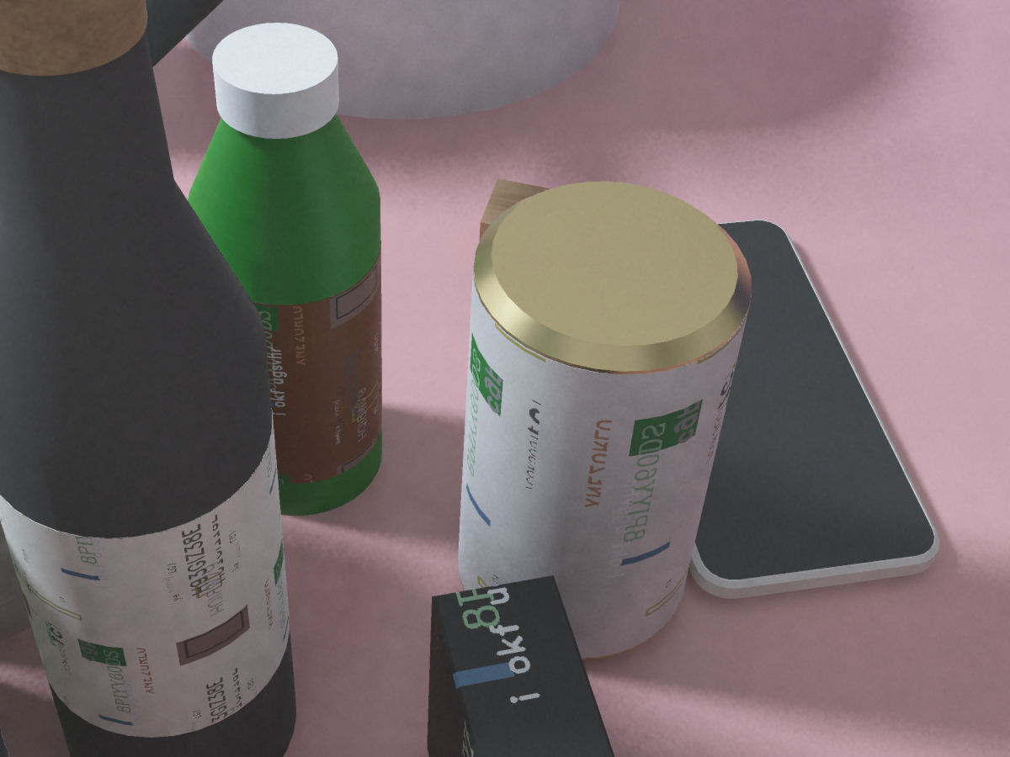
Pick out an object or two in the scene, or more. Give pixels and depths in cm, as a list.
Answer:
- can (597, 400): 34.4 cm

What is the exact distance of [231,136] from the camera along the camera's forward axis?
373mm

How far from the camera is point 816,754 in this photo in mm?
407

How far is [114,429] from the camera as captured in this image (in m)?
0.282

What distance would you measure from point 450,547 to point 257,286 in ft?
0.349

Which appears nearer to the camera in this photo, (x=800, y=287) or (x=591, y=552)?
(x=591, y=552)

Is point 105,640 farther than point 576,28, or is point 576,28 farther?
point 576,28

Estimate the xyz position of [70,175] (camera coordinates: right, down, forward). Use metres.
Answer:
(-0.073, -0.034, 0.255)

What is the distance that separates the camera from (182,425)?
287mm

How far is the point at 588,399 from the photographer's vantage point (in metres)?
0.344

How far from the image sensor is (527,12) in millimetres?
575

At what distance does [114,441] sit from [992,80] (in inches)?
18.35

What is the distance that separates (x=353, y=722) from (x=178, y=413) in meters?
0.149

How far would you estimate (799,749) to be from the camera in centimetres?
40.7

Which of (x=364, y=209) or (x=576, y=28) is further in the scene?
(x=576, y=28)

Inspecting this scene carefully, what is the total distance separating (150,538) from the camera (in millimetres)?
303

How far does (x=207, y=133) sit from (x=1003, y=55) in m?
0.335

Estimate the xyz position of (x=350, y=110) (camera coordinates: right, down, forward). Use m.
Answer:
(-0.060, -0.104, 0.590)
